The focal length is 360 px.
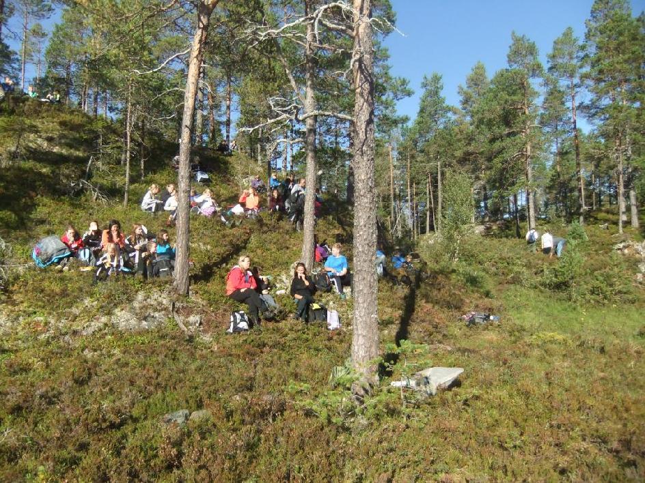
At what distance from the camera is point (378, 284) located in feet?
43.1

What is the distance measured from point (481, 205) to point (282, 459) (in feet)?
167

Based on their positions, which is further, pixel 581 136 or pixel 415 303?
pixel 581 136

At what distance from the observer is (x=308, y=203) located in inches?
468

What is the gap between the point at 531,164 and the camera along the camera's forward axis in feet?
92.0

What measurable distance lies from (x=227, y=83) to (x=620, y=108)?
25.2 m

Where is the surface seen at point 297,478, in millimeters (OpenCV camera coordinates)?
(-288, 2739, 4195)

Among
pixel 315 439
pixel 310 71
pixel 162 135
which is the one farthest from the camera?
pixel 162 135

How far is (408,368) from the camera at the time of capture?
5.84m

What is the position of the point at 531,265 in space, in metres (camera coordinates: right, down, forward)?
(10.43, 1.18, 18.17)

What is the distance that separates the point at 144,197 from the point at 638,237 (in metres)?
27.0

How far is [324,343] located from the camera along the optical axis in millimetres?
8914

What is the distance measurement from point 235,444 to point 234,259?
7911mm

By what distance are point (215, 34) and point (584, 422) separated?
515 inches

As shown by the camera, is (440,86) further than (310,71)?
Yes

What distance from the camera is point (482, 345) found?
980 centimetres

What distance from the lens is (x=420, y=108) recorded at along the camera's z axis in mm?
37094

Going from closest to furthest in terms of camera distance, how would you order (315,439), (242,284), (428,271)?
(315,439) < (242,284) < (428,271)

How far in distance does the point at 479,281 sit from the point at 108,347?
551 inches

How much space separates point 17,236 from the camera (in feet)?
37.1

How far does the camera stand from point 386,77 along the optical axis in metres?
19.0

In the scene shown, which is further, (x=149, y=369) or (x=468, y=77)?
(x=468, y=77)

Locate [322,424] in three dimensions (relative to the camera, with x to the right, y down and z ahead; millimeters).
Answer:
(5, 2749, 5449)
